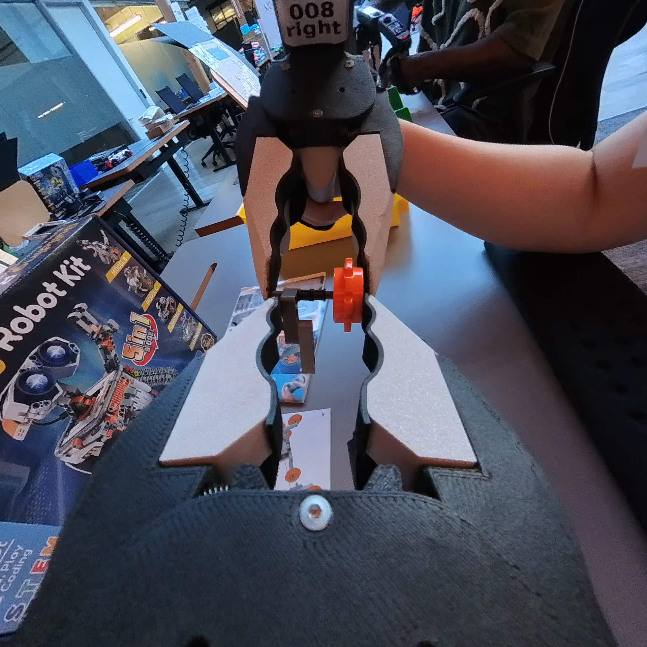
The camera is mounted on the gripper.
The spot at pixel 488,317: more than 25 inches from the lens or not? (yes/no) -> No.
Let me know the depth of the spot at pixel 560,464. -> 8 inches.
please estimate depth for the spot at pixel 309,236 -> 20 inches.
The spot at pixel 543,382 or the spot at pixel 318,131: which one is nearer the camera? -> The spot at pixel 318,131.
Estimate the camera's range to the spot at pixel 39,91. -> 145 inches.
